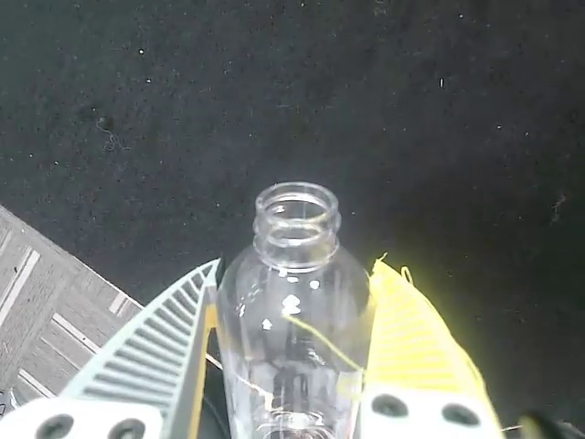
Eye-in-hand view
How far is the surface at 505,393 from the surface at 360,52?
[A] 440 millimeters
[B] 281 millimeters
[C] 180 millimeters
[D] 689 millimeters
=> C
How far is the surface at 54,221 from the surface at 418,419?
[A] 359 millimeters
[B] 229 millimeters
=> B
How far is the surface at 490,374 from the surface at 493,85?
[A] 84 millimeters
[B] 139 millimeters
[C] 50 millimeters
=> B
